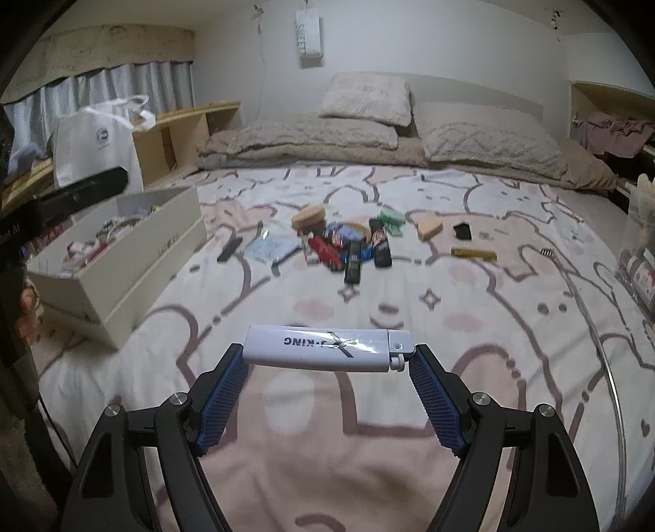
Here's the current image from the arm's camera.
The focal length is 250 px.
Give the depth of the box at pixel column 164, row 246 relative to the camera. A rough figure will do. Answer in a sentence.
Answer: I'd estimate 34 centimeters.
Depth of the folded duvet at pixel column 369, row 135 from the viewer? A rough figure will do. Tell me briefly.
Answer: Depth: 82 centimeters.
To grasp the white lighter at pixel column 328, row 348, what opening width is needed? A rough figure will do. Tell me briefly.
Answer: About 2 centimeters across.
